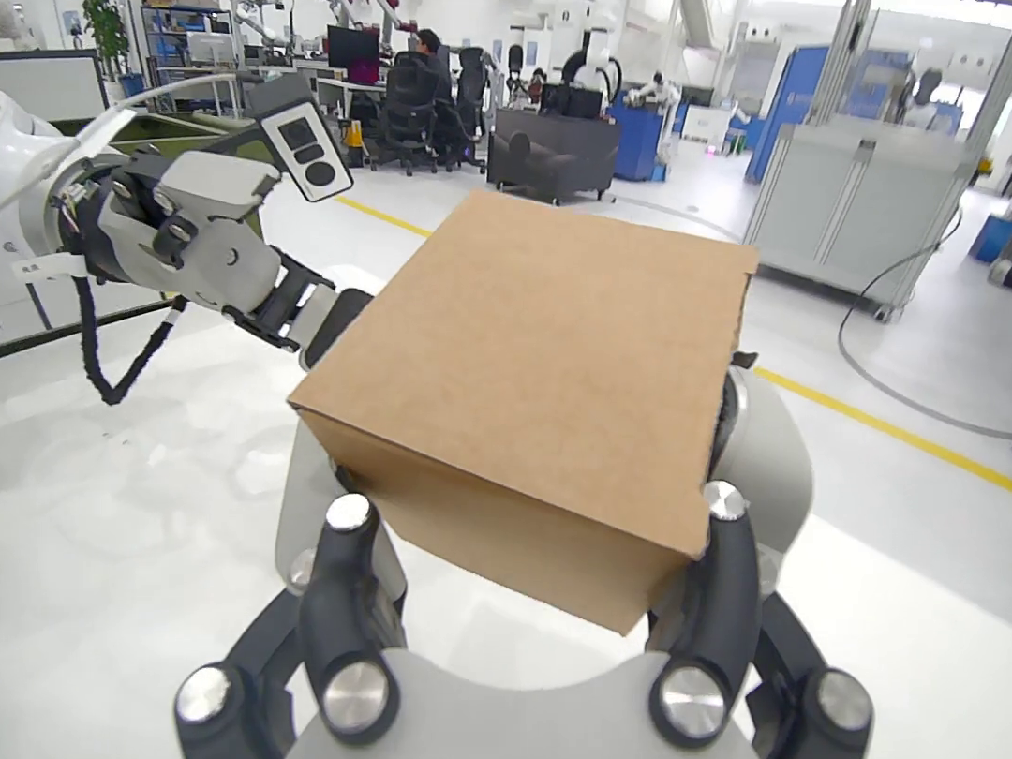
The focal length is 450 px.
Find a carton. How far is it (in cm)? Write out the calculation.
Pixel: (531, 365)
Edges: (321, 361), (711, 445)
Size in the image = sqrt((711 - 321)^2 + (445 - 361)^2) = 399 px
True size ≈ 7.5 cm
Distance = focal length * true size / size in the image = 450 * 7.5 / 399 = 8.5 cm
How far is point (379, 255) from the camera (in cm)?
253.1
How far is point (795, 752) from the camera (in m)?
0.061
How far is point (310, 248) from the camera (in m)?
2.507
